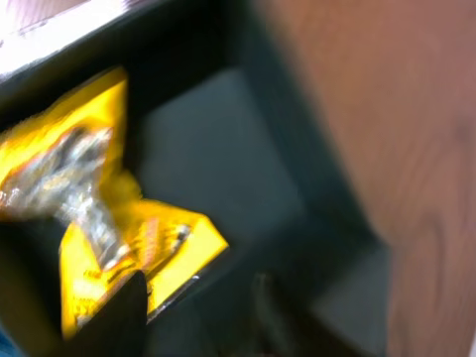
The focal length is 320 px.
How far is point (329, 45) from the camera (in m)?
0.248
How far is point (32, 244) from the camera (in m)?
0.215
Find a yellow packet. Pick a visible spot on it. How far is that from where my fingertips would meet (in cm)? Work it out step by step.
Where the fingertips would meet: pixel (198, 295), depth ≈ 9.5 cm
Yellow packet: pixel (173, 237), depth ≈ 20.2 cm
Forward = object depth - fingertip depth = 20.2 - 9.5 = 10.7 cm
Right of the fingertips ≈ -1.6 cm
Down from the fingertips ≈ 0.3 cm
Total distance = √(forward² + right² + down²) = √(10.7² + (-1.6)² + 0.3²) = 10.8 cm
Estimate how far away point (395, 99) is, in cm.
26.8
